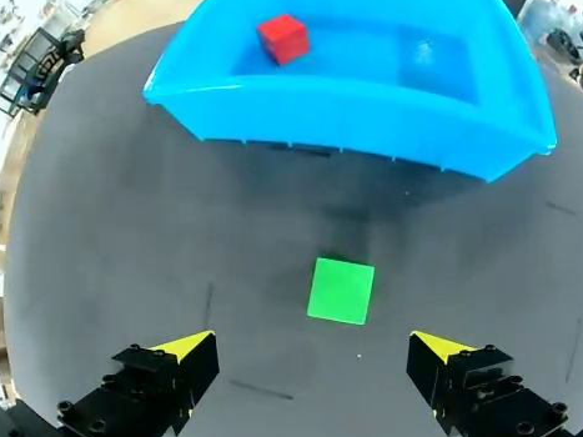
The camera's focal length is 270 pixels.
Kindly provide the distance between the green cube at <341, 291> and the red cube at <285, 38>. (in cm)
18.2
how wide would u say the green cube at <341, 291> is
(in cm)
3.0
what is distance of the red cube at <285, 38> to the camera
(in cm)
15.1
